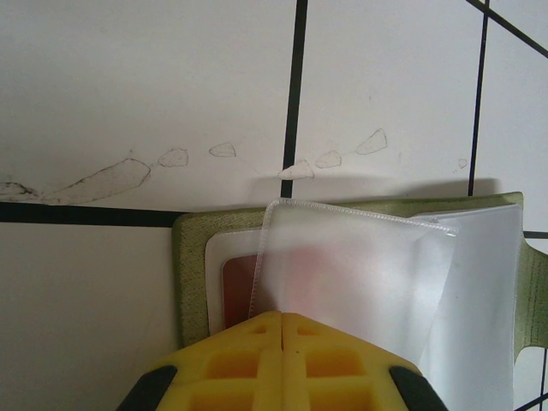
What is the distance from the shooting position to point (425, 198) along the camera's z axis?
13.5cm

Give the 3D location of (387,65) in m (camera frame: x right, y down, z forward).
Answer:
(0.041, -0.050, 0.119)

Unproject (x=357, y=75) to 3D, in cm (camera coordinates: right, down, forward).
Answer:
(2.8, -4.4, 11.2)

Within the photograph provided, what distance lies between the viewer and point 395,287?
11.6 centimetres

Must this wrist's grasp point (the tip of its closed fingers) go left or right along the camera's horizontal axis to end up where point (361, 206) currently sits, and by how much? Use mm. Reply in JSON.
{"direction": "right", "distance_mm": 28}

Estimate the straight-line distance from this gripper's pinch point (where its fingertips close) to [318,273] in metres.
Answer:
0.020

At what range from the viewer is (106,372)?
7.7 centimetres

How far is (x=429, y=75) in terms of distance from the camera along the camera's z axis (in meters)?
0.132

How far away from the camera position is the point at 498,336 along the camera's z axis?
0.514ft

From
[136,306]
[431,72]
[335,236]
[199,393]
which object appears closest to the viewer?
[199,393]

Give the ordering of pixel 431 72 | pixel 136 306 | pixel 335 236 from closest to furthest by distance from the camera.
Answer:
pixel 136 306 < pixel 335 236 < pixel 431 72

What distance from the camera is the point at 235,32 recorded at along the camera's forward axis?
8.8 centimetres

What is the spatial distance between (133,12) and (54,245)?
5.4cm

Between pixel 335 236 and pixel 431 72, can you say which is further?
pixel 431 72

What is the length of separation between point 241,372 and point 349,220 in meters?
0.053

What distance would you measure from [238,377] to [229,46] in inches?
3.16

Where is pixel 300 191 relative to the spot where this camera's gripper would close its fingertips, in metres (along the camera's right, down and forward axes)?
(0.007, -0.039, 0.008)

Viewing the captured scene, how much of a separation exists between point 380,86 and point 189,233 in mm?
83

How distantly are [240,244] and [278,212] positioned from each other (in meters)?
0.014

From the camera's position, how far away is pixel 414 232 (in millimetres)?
116

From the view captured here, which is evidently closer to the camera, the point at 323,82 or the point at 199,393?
the point at 199,393

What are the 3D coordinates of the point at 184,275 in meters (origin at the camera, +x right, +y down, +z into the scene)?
(-0.022, 0.017, 0.084)

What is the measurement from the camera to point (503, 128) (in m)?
0.164

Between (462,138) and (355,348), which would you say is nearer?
(355,348)

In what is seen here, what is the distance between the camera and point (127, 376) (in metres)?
0.079

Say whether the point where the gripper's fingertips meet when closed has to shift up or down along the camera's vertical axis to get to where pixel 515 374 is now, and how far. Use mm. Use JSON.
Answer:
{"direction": "down", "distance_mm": 59}

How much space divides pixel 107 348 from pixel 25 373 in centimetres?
1.5
